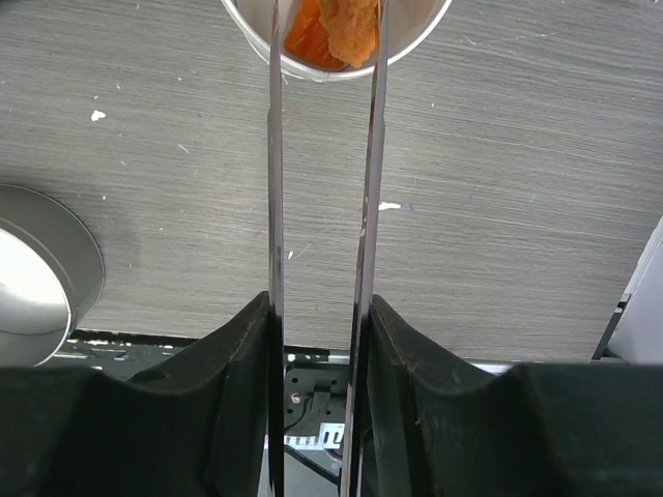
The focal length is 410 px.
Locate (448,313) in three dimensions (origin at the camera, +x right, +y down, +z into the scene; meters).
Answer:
(0.122, 0.060, 0.407)

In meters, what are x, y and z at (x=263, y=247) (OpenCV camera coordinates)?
(-0.055, -0.005, 0.358)

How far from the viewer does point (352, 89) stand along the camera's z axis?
1.037 ft

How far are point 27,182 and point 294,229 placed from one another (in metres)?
0.213

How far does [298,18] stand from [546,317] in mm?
369

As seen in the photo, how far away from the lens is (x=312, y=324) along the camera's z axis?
15.49 inches

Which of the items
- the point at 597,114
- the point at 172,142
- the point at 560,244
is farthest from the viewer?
the point at 560,244

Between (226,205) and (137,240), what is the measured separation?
0.268 feet

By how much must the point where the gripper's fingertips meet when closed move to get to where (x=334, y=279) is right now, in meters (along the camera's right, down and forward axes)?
(0.010, 0.006, 0.228)

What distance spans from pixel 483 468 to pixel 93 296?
362mm

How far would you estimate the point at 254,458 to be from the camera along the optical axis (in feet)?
0.337

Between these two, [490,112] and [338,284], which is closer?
[490,112]

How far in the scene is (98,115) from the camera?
0.991ft

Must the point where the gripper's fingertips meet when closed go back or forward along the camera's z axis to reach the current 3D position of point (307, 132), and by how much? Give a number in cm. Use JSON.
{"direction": "forward", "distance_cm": 17.5}

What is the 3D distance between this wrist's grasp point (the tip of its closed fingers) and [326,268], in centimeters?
22.3

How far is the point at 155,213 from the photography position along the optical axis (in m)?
0.335

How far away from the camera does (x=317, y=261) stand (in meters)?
0.369

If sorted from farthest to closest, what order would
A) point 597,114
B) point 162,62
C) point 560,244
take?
point 560,244
point 597,114
point 162,62

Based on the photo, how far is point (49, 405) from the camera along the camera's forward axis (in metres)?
0.033

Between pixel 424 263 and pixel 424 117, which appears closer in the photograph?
pixel 424 117

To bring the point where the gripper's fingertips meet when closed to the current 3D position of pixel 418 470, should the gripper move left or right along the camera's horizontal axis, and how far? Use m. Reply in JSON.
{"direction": "right", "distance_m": 0.018}

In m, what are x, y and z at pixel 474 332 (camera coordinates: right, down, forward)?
(0.154, 0.082, 0.420)

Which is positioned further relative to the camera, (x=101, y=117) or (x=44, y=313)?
(x=44, y=313)

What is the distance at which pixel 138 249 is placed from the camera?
345 millimetres

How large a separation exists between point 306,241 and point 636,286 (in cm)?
37.1

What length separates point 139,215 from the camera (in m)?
0.334

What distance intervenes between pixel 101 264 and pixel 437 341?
32.6 cm
